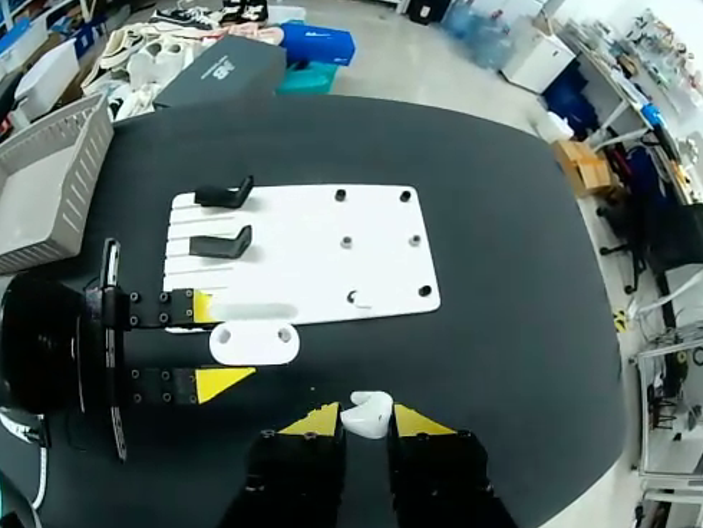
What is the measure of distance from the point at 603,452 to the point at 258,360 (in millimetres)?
568

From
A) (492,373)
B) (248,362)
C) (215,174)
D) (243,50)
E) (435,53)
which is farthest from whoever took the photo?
(435,53)

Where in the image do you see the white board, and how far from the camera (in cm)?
[335, 254], 32.2 cm

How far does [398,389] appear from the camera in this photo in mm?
292

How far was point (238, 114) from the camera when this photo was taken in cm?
38.3

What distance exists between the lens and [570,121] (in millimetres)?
1891

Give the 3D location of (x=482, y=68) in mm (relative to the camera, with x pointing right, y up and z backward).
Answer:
(1094, 1739, -2051)

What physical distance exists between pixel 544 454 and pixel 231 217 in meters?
0.50

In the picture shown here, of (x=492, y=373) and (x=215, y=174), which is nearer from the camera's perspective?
(x=492, y=373)

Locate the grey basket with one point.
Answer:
[25, 190]

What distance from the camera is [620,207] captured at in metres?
1.77

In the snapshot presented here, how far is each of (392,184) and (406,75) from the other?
71.68 inches

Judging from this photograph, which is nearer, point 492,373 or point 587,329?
point 492,373

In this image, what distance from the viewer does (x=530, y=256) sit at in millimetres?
392

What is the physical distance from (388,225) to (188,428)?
311mm

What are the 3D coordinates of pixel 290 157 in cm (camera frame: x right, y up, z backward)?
(-7.9, 13.9, -36.9)

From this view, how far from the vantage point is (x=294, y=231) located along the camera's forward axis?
323mm

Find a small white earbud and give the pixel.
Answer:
[367,413]

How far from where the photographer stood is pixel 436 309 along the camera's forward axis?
333 millimetres

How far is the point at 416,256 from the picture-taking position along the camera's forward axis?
1.119 feet
